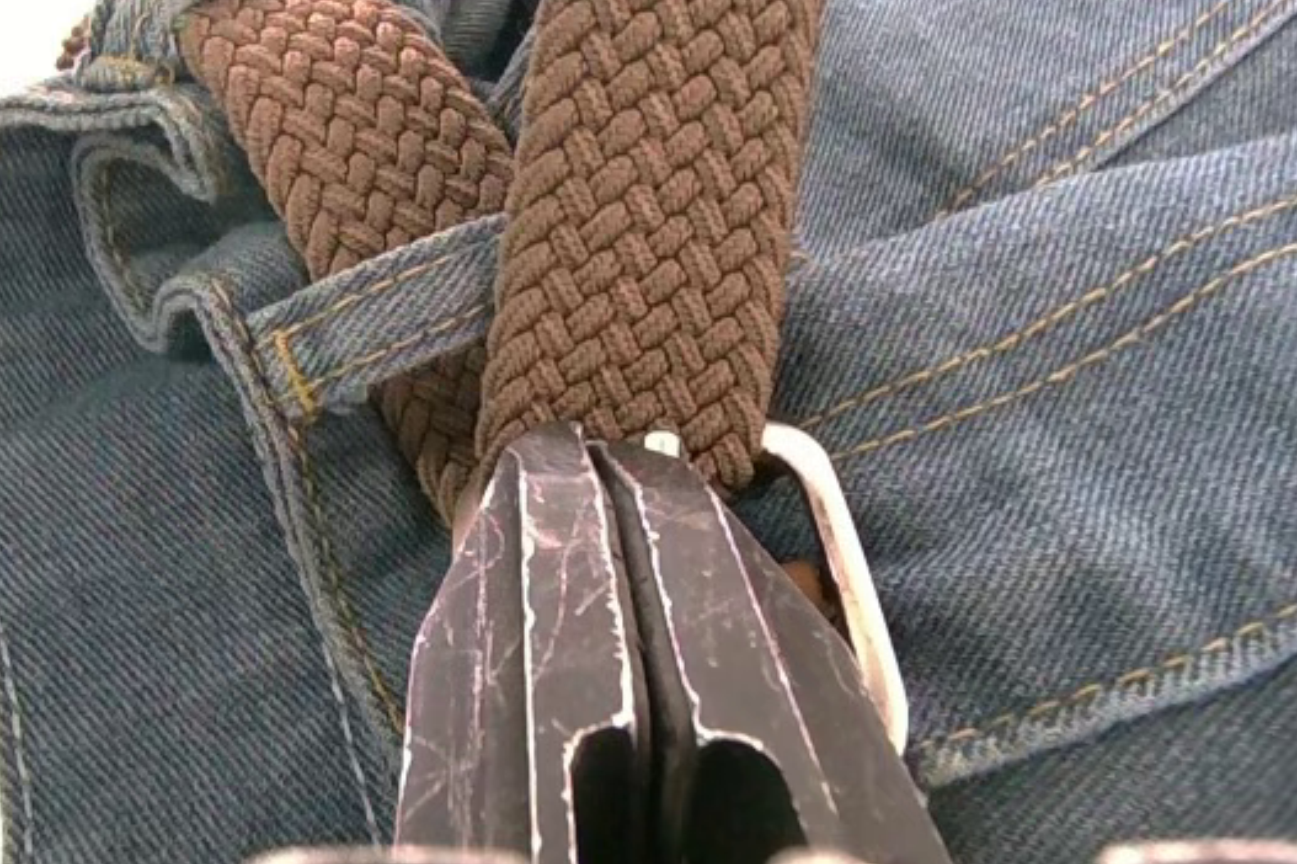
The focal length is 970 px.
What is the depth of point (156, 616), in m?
0.108
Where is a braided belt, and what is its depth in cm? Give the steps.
Pixel: (648, 190)
Endpoints: (239, 140), (803, 140)
Size in the image = 803 - 239 = 564 px
Physical size ≈ 6.0 cm
Distance = focal length * physical size / size in the image = 970 * 6.0 / 564 = 10.3 cm
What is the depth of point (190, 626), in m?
0.106
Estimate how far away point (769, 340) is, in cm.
9.6
